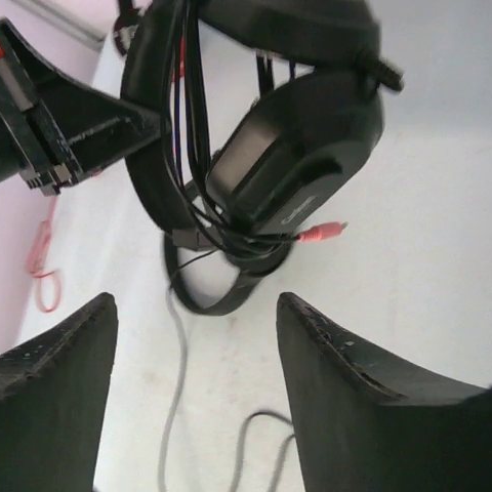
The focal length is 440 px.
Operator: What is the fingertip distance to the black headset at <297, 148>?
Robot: Approx. 7.5 cm.
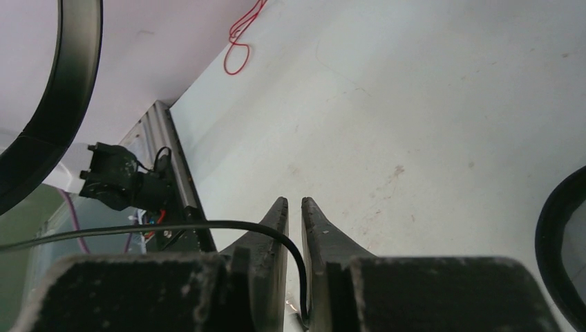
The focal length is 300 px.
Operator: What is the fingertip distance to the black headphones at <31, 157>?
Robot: Approx. 16.5 cm.
